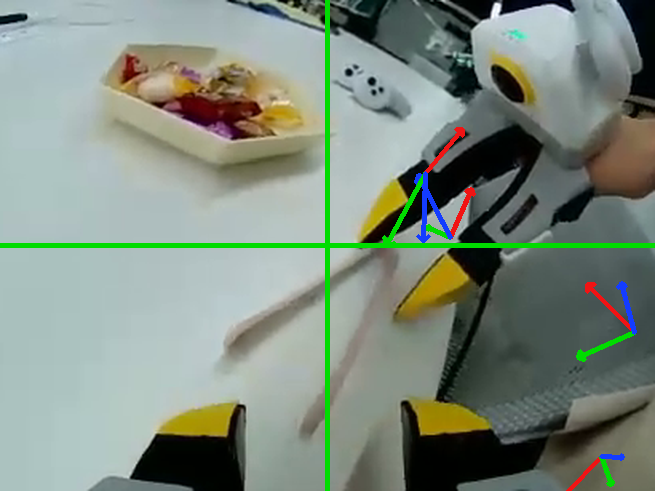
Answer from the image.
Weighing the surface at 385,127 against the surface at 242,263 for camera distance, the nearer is the surface at 242,263.
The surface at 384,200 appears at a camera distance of 8 in.
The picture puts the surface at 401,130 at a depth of 20 in.
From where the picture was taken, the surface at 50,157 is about 6 in away.
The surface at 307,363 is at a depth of 6 in.
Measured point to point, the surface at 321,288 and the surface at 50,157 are 8 in apart.
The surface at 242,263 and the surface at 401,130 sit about 17 in from each other.
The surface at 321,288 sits 8 in from the camera.
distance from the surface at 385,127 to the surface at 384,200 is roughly 12 in
